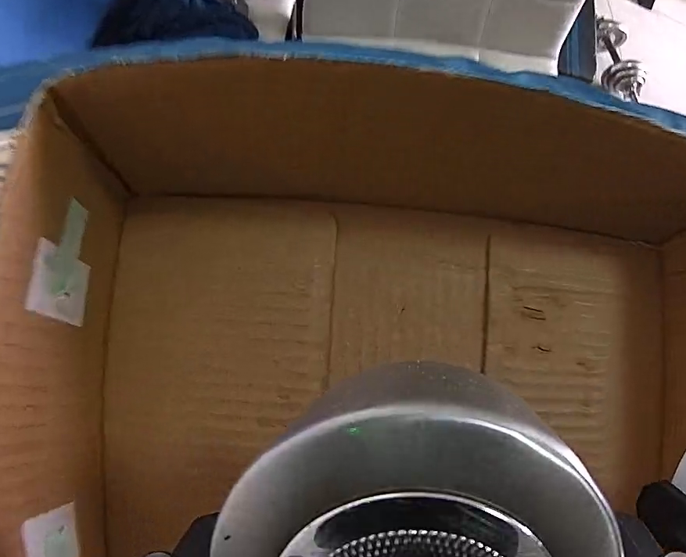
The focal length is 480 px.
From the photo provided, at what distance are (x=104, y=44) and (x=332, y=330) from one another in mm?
565

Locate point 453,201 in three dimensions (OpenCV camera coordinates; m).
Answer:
(0.053, -0.039, 0.231)

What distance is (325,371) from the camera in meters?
0.226

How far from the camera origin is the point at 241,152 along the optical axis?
0.660 feet

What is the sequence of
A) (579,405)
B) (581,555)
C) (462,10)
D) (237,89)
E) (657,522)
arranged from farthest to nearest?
(462,10), (579,405), (237,89), (657,522), (581,555)

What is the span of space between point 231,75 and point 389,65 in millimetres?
54

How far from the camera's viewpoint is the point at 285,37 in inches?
25.18

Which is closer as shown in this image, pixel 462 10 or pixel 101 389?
pixel 101 389

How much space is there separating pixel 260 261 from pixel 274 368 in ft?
0.173

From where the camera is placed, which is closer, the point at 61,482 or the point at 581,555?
the point at 581,555

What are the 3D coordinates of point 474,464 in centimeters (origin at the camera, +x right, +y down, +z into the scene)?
(1.9, 2.7, 6.5)

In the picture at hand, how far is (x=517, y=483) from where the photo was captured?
6.4 cm

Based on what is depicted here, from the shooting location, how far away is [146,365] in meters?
0.223

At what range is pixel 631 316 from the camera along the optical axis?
0.237 m

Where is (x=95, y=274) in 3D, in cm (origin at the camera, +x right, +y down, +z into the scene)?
(-11.9, -0.5, 21.0)

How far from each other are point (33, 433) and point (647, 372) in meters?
0.308

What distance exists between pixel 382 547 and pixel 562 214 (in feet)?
0.694

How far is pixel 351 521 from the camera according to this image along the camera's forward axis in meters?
0.066

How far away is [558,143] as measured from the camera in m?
0.173

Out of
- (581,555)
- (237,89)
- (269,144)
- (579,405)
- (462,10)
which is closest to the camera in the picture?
(581,555)

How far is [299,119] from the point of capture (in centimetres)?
17.8

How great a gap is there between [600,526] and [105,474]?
227 mm

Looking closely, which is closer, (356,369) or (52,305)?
(52,305)
